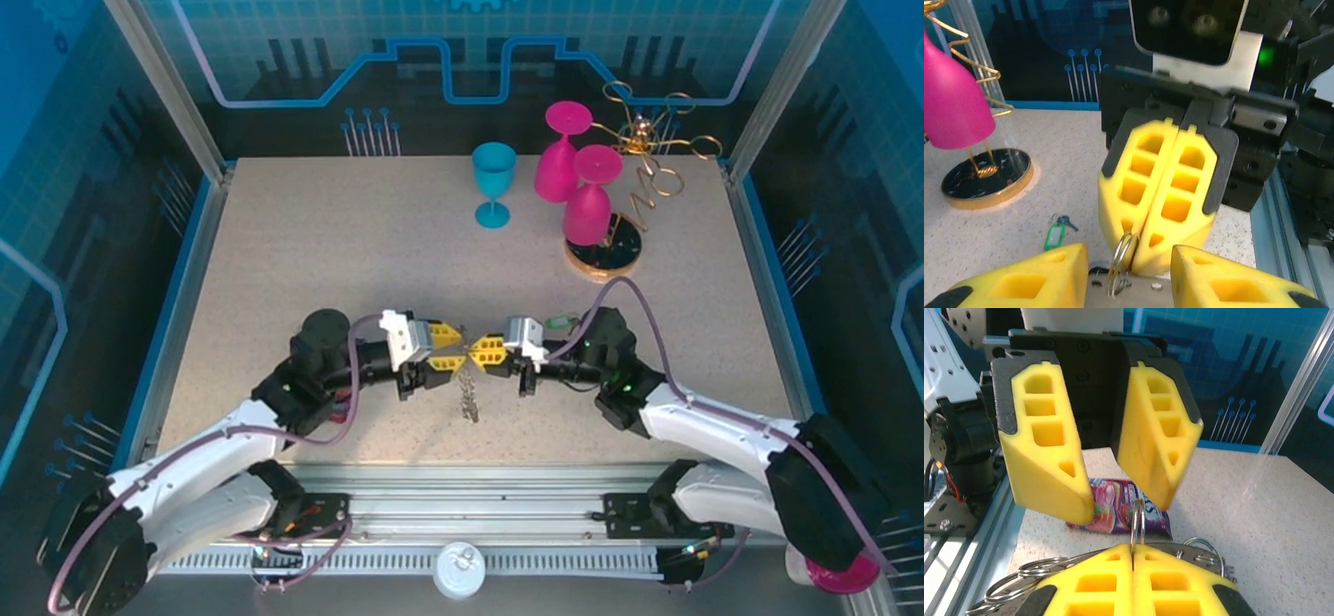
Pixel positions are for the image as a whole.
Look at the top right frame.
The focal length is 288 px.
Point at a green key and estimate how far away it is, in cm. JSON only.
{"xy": [1055, 236], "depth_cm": 40.1}
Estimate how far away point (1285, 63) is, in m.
0.205
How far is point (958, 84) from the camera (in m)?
0.329
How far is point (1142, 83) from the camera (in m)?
0.142
